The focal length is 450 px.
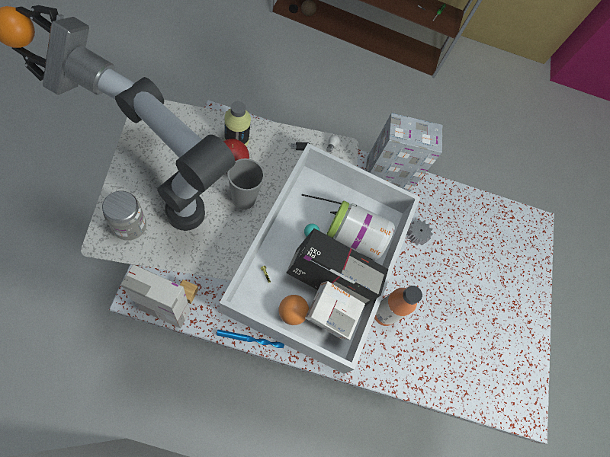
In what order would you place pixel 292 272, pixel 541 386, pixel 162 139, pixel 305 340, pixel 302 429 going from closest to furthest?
1. pixel 162 139
2. pixel 305 340
3. pixel 292 272
4. pixel 541 386
5. pixel 302 429

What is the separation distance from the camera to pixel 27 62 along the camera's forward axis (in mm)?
826

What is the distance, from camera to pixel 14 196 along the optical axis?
1642mm

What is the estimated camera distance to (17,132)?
1.74 m

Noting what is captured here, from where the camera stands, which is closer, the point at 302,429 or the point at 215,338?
the point at 215,338

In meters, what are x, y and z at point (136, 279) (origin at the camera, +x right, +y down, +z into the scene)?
(-0.256, 0.077, 0.684)

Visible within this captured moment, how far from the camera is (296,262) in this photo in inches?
31.70

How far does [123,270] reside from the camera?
160.2 centimetres

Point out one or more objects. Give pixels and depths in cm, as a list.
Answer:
- box (156, 295): 67.9 cm
- jar (361, 230): 87.0 cm

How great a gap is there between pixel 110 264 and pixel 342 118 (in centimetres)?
114.8

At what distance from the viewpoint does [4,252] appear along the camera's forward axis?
5.115 ft

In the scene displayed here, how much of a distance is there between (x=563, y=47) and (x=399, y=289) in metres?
2.17

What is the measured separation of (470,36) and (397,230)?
1851mm

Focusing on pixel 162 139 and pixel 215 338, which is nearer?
pixel 162 139

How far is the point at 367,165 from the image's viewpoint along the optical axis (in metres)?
1.02

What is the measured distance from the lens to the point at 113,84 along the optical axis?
798mm

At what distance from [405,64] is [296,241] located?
1.62 m

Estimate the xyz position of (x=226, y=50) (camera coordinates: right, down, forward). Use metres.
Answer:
(-0.360, -0.819, 2.074)
